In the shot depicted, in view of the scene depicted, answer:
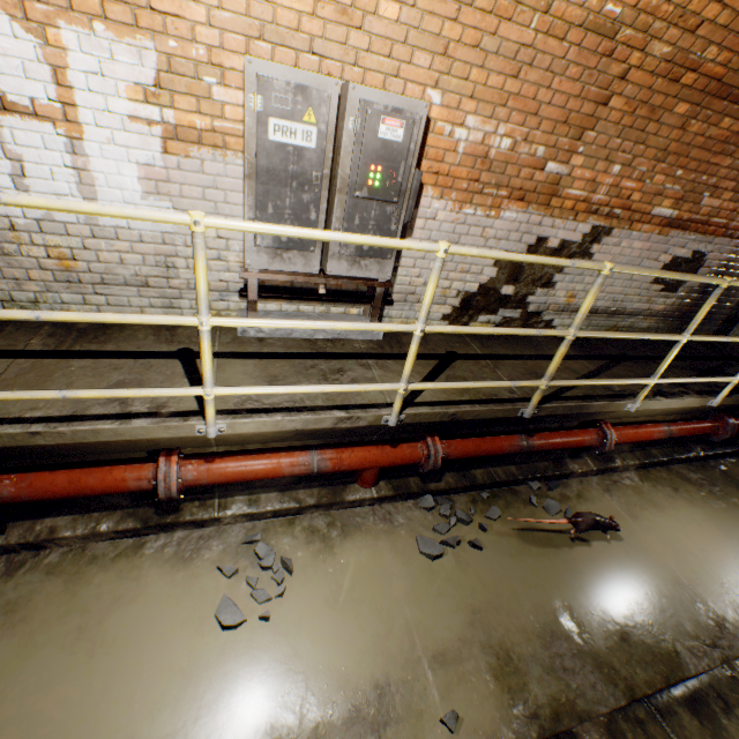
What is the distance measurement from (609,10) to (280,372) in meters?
3.49

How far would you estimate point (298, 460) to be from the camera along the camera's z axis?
110 inches

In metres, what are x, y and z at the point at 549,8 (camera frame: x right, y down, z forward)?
(1.23, -2.47, 2.53)

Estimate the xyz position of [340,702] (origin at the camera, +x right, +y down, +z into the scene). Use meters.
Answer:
(-0.17, 1.88, 2.08)

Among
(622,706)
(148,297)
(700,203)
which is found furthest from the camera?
(700,203)

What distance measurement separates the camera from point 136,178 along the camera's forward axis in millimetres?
2629

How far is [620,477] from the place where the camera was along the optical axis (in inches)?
162

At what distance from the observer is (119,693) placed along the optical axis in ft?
6.40

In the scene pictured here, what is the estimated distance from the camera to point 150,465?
2.50m

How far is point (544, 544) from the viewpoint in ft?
10.5

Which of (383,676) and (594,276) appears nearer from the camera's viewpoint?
(383,676)

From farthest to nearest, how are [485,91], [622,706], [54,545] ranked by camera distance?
[485,91]
[54,545]
[622,706]

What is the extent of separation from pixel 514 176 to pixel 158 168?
115 inches

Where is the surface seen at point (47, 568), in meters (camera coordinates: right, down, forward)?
(-2.06, 1.28, 2.37)

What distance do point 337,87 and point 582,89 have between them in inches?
81.4

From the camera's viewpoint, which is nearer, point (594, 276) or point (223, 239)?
point (223, 239)

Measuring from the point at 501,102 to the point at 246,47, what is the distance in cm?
192

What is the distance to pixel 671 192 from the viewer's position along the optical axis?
3916 millimetres

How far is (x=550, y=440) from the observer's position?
3.59 m

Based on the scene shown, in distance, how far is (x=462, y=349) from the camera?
12.5 ft

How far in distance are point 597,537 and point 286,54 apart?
179 inches

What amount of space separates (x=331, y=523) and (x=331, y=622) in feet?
2.35

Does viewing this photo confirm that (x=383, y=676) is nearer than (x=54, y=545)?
Yes
